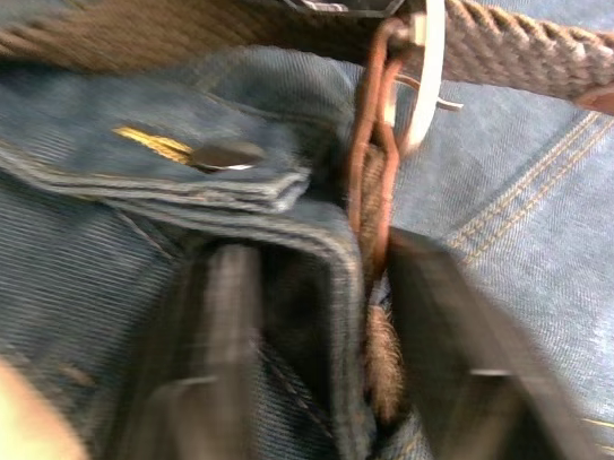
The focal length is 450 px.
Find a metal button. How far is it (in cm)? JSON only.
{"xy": [226, 155], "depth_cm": 9.5}
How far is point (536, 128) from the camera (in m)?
0.162
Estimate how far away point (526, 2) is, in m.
0.182
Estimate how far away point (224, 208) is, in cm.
8.0
